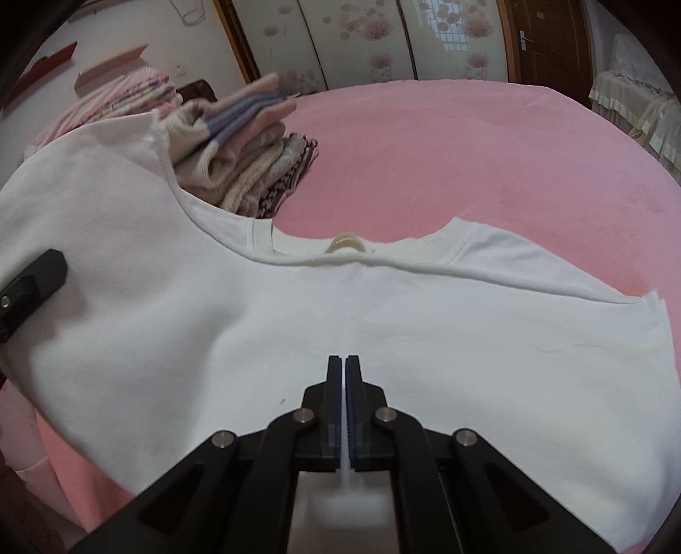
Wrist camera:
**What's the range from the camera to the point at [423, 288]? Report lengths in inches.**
6.4 inches

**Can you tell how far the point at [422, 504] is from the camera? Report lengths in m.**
0.041 meters

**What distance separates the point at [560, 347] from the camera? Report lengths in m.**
0.110 meters

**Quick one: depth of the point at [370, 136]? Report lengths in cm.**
39.3 centimeters

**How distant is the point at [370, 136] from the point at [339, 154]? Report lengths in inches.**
3.2 inches

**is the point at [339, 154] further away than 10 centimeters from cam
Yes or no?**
yes

